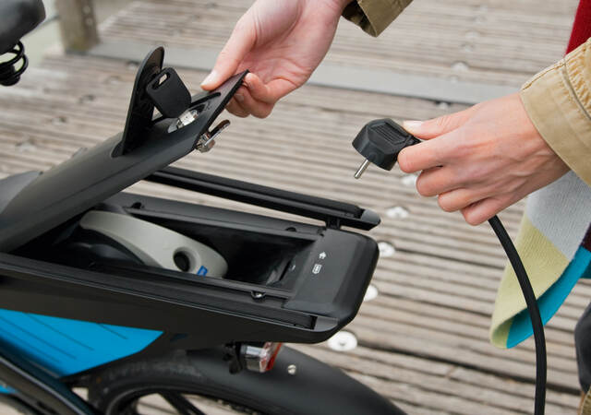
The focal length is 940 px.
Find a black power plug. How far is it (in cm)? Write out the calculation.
Position in the image: (381, 144)
Edge pixels: (355, 173), (405, 130)
Size in the image = √((405 − 355)² + (173 − 130)²) = 66 px
Physical size ≈ 4.2 cm
Depth = focal length × physical size ÷ size in the image = 940 × 4.2 ÷ 66 = 59.8 cm
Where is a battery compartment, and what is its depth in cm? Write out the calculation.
Position in the image: (220, 237)
Edge pixels: (20, 248), (308, 251)
Size in the image = √((308 − 20)² + (251 − 248)²) = 288 px
Physical size ≈ 20.3 cm
Depth = focal length × physical size ÷ size in the image = 940 × 20.3 ÷ 288 = 66.3 cm
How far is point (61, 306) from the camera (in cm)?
62.0
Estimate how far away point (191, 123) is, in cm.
56.1
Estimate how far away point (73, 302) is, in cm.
61.2
